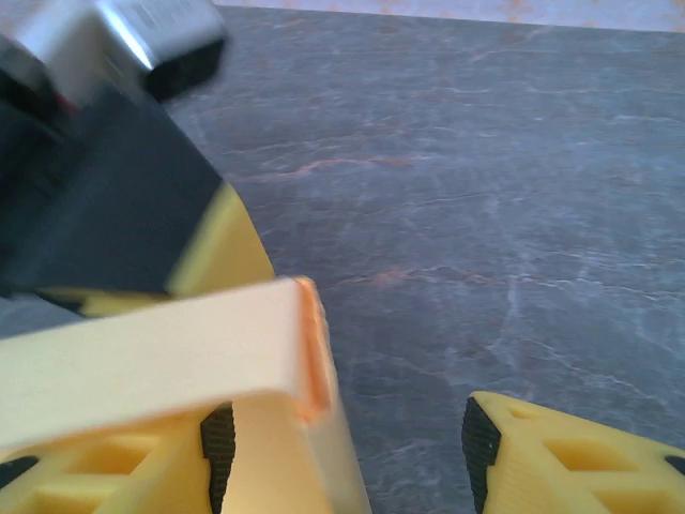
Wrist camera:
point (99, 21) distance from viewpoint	15cm
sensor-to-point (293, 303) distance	9cm
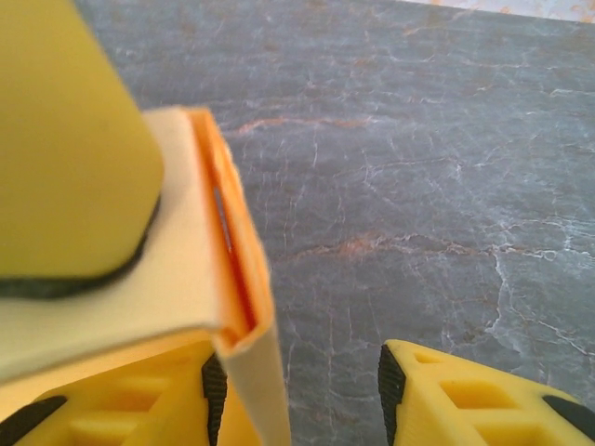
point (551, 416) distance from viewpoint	6cm
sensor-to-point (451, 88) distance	26cm
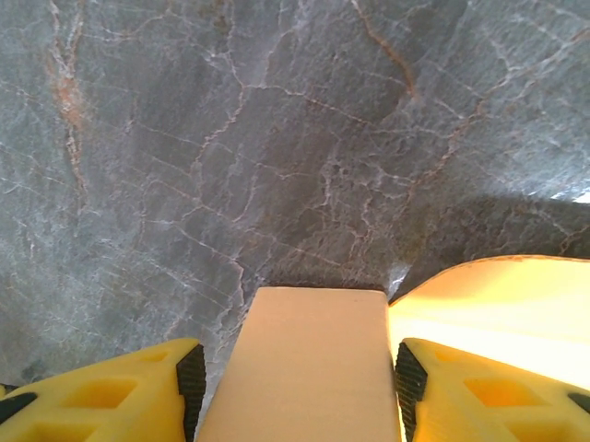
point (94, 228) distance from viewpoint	13cm
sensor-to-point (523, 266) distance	10cm
